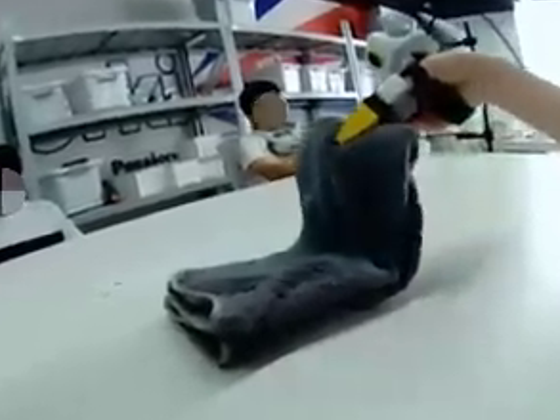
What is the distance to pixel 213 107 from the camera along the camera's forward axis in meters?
3.155

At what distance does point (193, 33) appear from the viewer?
2805 millimetres

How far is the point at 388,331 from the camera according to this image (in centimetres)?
32.6

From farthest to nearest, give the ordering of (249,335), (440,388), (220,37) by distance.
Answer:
(220,37) → (249,335) → (440,388)

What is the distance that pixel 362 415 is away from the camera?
22.2 centimetres

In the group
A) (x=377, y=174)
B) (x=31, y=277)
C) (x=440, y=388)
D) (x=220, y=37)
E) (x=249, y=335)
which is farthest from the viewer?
(x=220, y=37)

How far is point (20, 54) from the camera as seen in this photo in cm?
210.2

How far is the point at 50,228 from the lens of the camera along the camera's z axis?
1.483 meters

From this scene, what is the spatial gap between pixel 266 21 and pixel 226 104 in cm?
134.9

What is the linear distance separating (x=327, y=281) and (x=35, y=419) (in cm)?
27.9

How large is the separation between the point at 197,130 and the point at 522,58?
4.899 m

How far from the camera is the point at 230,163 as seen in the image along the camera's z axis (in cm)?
272.9

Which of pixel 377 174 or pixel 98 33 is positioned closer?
pixel 377 174

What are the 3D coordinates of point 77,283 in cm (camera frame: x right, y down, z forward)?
(-33.8, 11.5, 60.9)

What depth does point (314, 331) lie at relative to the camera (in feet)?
1.133

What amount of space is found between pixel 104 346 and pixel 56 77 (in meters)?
2.699

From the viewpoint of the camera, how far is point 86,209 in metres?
2.163

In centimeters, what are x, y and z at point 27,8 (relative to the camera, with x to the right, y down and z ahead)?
(-172.8, -157.7, 226.2)

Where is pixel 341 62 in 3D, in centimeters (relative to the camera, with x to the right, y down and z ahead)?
(71.2, -168.5, 433.6)

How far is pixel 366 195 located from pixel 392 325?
5.93 inches

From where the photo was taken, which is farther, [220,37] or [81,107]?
[220,37]

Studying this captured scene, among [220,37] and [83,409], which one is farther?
[220,37]

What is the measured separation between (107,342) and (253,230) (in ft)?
1.457
